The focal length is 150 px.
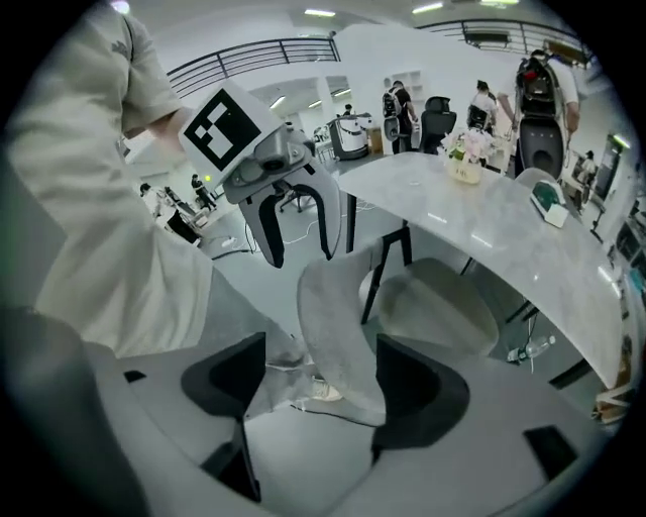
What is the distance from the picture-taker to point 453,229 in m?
0.277

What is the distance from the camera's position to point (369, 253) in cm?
44.7

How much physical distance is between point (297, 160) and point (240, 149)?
2.20 inches

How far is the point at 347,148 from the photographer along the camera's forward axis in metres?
3.186

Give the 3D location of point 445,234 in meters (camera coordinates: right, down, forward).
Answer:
(0.272, -0.058, 0.275)

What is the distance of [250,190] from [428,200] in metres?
0.458

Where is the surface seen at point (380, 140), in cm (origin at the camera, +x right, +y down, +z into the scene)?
(149.7, -304.3, 311.5)

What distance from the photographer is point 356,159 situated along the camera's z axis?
334.8cm

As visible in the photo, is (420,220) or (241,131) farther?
(420,220)

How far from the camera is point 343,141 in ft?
10.134

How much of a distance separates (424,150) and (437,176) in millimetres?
1293

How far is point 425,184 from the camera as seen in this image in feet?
1.436

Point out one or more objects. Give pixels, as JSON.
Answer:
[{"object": "small box", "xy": [550, 202]}, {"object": "flower pot", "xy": [466, 167]}, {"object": "plastic bottle", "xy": [530, 348]}, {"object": "white table", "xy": [485, 218]}]

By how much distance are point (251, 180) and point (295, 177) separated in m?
0.046

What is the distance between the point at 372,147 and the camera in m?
3.227

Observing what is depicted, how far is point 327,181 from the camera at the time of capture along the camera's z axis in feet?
0.512
